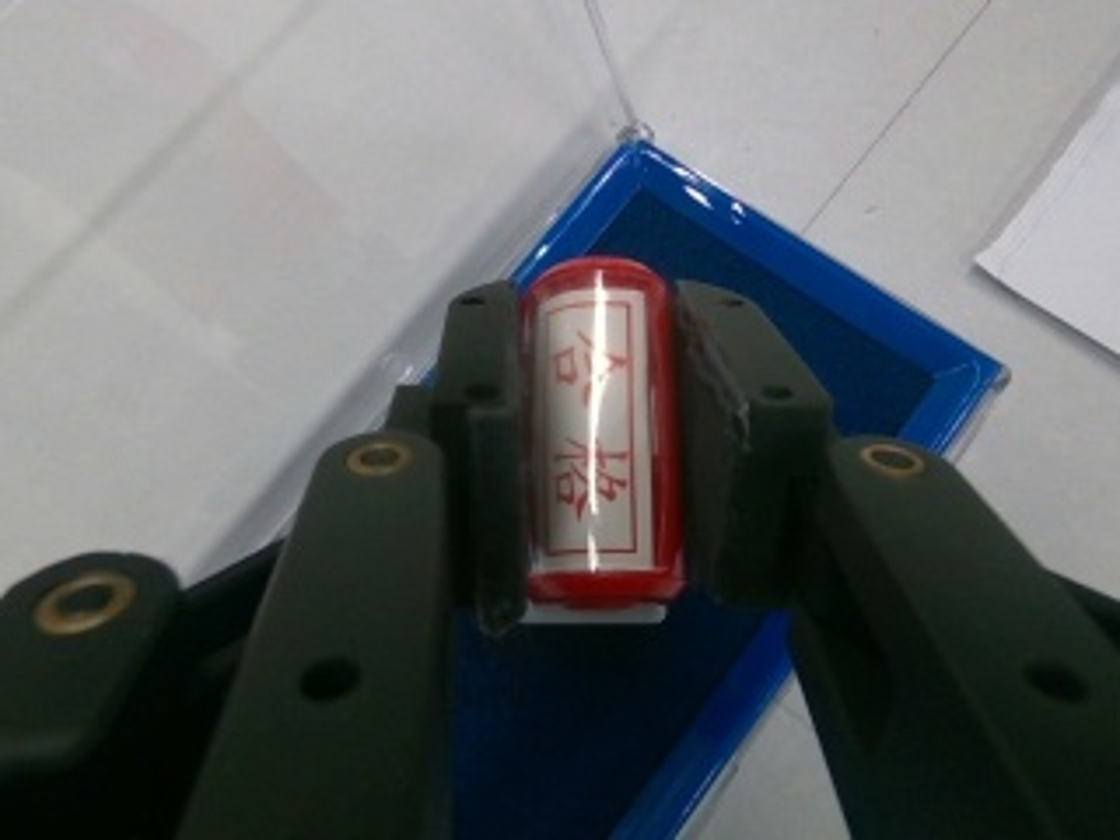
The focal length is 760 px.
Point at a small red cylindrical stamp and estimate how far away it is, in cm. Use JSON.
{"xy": [596, 306], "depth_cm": 10.6}
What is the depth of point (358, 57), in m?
0.183
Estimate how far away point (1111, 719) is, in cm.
5.0
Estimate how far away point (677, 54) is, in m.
0.176
